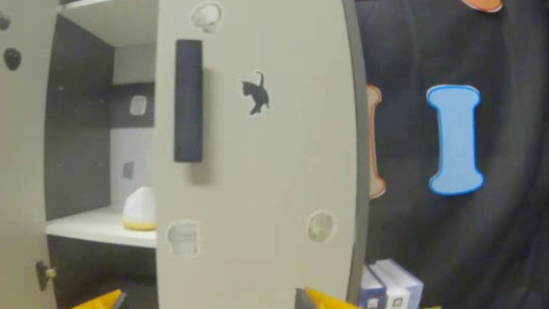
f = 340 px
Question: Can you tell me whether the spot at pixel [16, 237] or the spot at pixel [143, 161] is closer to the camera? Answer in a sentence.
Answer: The spot at pixel [16, 237] and the spot at pixel [143, 161] differ in depth, and the closer of them is the spot at pixel [16, 237].

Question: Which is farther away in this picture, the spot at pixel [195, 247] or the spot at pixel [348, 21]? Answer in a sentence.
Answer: Of the spot at pixel [195, 247] and the spot at pixel [348, 21], the more remote from the camera is the spot at pixel [348, 21].

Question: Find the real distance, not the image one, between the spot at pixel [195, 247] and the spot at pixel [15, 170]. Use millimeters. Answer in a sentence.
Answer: The distance of the spot at pixel [195, 247] from the spot at pixel [15, 170] is about 298 mm.

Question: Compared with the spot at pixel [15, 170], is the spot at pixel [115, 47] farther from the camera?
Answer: yes

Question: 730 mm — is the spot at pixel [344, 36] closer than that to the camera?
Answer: yes

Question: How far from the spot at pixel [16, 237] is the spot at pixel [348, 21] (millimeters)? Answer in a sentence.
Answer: Between the spot at pixel [348, 21] and the spot at pixel [16, 237], the distance is 589 mm.

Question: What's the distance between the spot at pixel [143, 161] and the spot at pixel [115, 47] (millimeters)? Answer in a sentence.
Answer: The actual distance between the spot at pixel [143, 161] and the spot at pixel [115, 47] is close to 333 mm.

